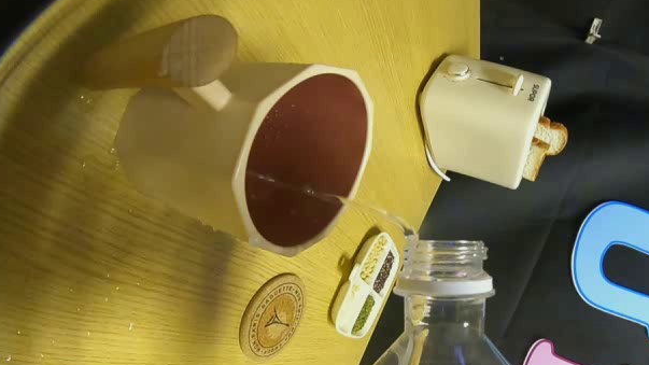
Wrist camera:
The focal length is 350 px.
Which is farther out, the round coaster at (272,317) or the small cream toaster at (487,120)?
the small cream toaster

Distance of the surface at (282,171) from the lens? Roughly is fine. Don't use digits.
sixteen centimetres

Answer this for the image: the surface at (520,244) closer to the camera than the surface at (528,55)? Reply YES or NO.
YES

